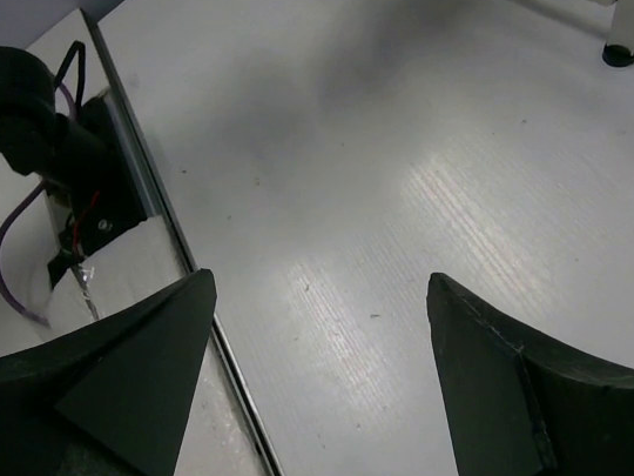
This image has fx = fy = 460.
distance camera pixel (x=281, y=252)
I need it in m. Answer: 0.377 metres
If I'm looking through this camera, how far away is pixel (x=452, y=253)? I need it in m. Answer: 0.319 metres
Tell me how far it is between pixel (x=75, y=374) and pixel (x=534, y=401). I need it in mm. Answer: 71 millimetres
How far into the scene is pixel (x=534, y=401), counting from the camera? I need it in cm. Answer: 6.8 centimetres
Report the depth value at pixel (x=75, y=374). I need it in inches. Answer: 2.9 inches
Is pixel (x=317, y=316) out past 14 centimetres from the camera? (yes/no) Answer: Yes
